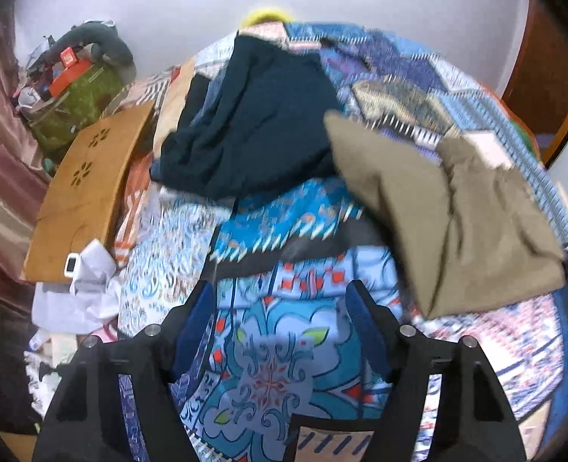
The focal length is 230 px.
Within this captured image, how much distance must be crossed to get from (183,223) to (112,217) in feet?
0.628

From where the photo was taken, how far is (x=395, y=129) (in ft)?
0.848

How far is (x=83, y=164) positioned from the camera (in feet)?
1.342

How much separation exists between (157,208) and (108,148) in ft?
0.933

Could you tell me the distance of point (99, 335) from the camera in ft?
0.828

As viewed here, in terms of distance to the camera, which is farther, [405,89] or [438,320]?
[405,89]

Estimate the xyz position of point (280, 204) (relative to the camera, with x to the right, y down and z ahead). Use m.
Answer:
(-0.004, -0.033, 0.290)

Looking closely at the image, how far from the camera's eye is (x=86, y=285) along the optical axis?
25.5 cm

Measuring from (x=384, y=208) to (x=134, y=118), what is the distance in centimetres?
64.1

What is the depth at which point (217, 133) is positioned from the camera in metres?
0.279

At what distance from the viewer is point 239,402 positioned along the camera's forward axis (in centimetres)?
14.0

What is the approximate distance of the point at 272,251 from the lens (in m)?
0.218

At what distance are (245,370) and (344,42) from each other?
0.718 metres

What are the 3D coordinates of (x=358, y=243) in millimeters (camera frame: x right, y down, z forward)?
(52, 9, 156)

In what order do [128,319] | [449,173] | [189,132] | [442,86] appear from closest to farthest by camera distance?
[449,173]
[128,319]
[189,132]
[442,86]

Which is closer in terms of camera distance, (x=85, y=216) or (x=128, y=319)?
(x=128, y=319)

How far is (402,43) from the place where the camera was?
433 millimetres

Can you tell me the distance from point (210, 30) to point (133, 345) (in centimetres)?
153.1

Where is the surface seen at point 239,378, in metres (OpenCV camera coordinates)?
(-0.036, 0.122, 0.161)

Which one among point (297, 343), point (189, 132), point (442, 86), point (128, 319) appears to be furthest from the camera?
point (442, 86)

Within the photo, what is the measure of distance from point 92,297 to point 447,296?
429mm

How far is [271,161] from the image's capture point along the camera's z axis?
11.19 inches

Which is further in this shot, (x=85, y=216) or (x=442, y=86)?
(x=442, y=86)
